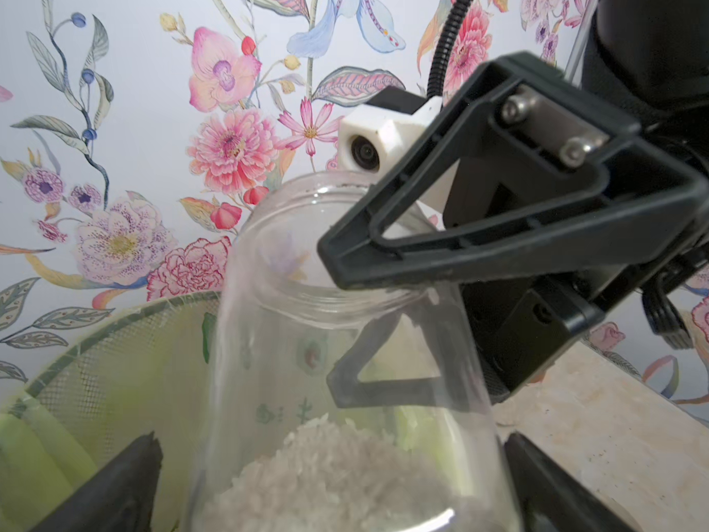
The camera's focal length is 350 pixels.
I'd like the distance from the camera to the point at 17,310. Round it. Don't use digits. Forty-one centimetres
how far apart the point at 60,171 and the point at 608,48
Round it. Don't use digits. Forty-nine centimetres
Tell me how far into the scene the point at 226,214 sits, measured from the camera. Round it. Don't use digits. Fifty centimetres
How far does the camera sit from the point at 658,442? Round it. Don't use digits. Fifty-seven centimetres
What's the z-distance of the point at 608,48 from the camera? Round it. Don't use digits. Fourteen centimetres
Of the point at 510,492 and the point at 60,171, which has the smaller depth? The point at 510,492
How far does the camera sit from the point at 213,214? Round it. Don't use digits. Forty-nine centimetres
